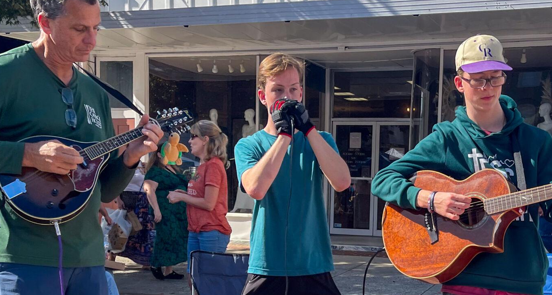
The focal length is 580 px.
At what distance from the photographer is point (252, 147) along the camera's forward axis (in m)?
2.69

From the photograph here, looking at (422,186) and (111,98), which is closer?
(422,186)

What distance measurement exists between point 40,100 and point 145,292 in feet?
16.3

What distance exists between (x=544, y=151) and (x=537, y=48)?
7.35 metres

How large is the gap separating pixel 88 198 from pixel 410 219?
1.44 meters

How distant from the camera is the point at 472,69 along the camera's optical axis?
7.91 ft

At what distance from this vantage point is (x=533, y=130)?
8.09 feet

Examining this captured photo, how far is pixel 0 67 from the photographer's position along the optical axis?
82.6 inches

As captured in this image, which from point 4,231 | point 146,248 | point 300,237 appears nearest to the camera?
point 4,231

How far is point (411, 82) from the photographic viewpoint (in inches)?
407

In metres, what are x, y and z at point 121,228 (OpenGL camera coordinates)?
(-1.92, -1.00, -7.27)

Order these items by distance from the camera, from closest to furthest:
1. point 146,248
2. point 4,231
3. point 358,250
point 4,231
point 146,248
point 358,250

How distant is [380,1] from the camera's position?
26.4ft

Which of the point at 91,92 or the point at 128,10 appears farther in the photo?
the point at 128,10

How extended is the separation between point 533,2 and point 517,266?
19.7 feet

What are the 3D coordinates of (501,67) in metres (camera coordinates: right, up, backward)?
(0.93, 0.33, -2.39)

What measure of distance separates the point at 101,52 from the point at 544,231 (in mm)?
8349

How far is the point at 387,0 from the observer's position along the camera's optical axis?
804 centimetres

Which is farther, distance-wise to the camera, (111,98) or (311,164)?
(111,98)

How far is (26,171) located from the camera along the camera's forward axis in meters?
2.15

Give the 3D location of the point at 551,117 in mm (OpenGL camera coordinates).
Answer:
(4304, 468, -8997)

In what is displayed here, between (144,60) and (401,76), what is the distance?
483 centimetres

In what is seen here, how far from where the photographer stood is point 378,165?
10.8 meters
